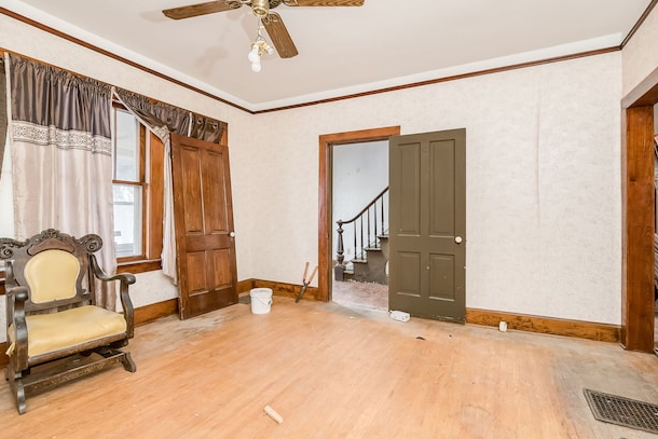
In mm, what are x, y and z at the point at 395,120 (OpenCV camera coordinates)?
(823, -1233, 4031)

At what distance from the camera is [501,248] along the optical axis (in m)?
3.51

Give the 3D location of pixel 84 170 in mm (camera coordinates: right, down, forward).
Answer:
(-2224, -442, 2930)

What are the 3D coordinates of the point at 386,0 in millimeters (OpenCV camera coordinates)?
(450, -1709, 2526)

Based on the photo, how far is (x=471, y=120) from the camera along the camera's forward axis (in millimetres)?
3630

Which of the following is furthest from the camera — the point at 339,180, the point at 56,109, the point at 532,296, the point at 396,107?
the point at 339,180

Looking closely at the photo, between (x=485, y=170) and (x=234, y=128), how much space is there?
11.1ft

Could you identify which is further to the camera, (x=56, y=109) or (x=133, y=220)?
(x=133, y=220)

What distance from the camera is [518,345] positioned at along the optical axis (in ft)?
9.97

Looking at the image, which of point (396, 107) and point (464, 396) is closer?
point (464, 396)

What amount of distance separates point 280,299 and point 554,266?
3.32 metres

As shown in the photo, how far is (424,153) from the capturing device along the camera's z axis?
3.73m

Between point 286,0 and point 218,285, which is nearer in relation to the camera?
point 286,0

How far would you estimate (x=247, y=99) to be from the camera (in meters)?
4.76

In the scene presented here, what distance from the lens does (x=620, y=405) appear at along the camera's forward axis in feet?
6.86

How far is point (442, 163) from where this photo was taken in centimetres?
365

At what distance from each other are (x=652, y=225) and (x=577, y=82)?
4.87 feet

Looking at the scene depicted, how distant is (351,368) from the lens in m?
2.58

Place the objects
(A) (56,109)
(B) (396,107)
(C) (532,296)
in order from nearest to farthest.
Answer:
1. (A) (56,109)
2. (C) (532,296)
3. (B) (396,107)

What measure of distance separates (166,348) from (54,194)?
5.39ft

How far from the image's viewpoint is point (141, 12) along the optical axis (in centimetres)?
271

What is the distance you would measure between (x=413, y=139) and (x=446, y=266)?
1503mm

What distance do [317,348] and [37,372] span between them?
2.17 meters
